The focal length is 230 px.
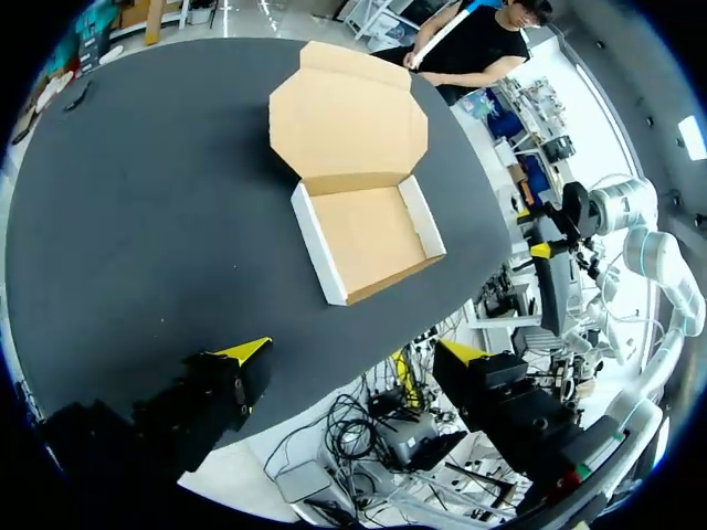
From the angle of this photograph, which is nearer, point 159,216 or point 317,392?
point 159,216

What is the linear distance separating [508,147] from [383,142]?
3.915 metres

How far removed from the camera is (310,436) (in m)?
0.786

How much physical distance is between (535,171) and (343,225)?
14.310 feet

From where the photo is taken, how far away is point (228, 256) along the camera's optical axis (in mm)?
227

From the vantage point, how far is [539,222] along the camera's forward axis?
96.5cm

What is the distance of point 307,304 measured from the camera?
0.861 feet

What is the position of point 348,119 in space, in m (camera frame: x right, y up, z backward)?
(-0.008, 0.170, -0.248)

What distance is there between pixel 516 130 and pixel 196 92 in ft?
14.973

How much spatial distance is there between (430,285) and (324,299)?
0.188 m

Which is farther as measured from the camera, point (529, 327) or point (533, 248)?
point (529, 327)

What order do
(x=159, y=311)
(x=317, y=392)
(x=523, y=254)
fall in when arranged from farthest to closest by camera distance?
1. (x=523, y=254)
2. (x=317, y=392)
3. (x=159, y=311)

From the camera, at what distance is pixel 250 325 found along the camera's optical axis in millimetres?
224

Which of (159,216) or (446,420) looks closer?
(159,216)

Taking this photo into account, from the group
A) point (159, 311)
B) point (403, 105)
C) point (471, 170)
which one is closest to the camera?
point (159, 311)

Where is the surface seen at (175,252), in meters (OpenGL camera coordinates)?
(-0.192, 0.007, -0.195)

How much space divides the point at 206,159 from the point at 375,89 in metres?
0.237

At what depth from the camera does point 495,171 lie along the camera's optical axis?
273.9 centimetres

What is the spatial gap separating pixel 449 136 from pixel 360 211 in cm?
44.0

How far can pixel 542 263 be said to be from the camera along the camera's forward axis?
97.6cm

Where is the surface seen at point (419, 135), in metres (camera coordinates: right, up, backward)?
(0.102, 0.199, -0.328)

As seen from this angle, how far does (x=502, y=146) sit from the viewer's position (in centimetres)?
293.5

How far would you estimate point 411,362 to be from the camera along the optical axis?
1230mm
